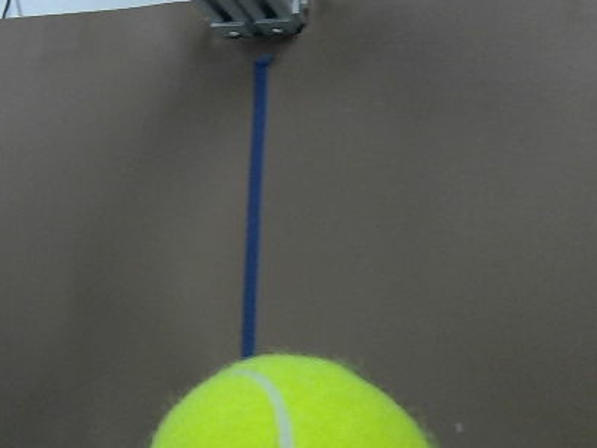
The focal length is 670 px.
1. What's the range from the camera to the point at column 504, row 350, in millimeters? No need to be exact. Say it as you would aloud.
four hundred twenty-five millimetres
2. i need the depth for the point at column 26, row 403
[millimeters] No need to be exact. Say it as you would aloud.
five hundred seven millimetres
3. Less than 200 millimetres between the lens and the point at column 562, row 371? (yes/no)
no
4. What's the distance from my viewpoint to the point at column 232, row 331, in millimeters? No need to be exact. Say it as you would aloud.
four hundred seventy-one millimetres
